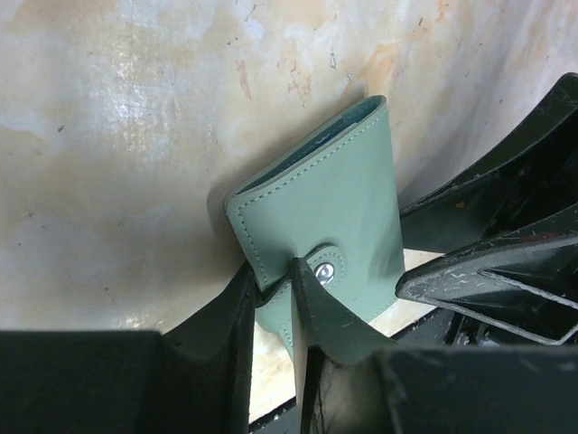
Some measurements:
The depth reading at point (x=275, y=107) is 12.9 cm.
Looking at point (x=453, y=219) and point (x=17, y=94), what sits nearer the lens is point (x=17, y=94).
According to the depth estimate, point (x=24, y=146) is 8.4 cm from the camera.
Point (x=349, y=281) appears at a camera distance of 17.2 cm.
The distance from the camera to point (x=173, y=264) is 12.6 cm.
